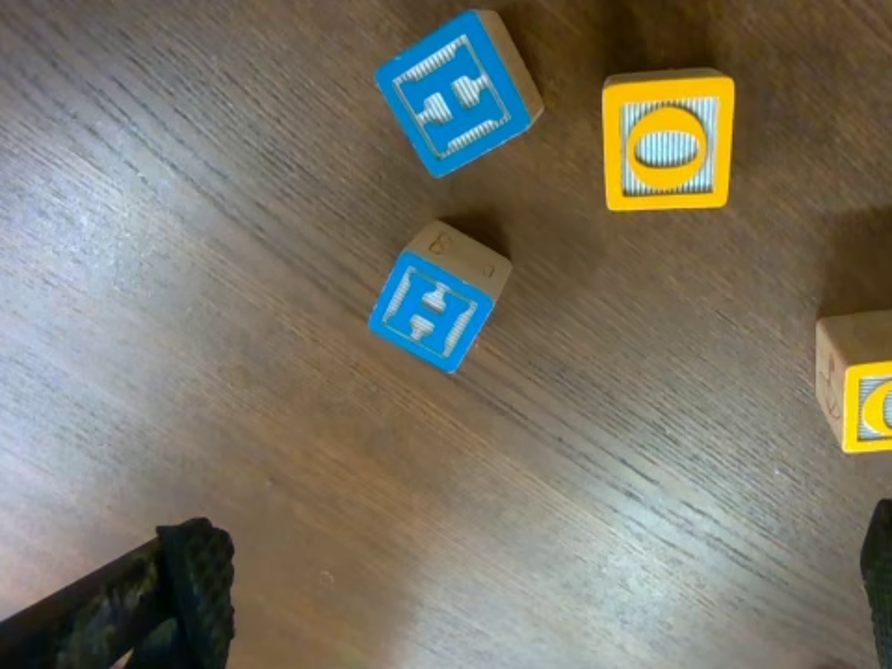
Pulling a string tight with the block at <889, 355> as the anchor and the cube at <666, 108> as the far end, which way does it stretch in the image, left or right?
left

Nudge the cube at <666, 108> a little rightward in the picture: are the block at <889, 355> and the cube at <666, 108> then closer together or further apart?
closer together

